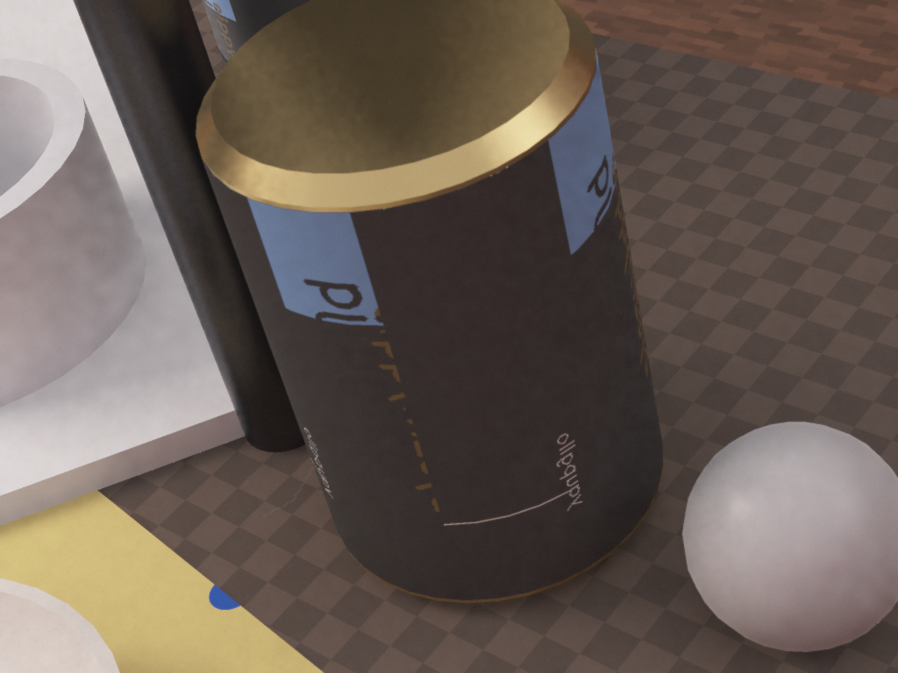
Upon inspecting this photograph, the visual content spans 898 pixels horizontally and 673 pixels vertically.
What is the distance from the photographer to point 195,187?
0.341 m

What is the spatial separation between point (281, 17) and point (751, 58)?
5.198 feet

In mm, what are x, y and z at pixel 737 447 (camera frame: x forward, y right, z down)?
(308, 53, 21)

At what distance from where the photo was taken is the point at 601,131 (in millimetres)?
297

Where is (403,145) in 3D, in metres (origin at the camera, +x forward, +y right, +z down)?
(0.278, -0.008, -0.032)

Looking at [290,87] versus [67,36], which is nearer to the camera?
[290,87]

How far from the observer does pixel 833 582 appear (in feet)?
0.959

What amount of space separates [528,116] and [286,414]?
129 mm

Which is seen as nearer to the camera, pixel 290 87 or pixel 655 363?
pixel 290 87

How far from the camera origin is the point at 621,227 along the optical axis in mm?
313

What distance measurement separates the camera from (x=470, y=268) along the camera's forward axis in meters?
0.284

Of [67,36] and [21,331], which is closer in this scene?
[21,331]

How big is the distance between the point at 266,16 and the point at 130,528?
13.6 centimetres

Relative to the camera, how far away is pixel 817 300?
393 millimetres

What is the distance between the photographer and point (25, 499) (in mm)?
389

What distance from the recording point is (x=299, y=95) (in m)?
0.297

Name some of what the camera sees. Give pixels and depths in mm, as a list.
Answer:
- can (444, 283): 285 mm

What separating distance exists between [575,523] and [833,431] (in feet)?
0.180
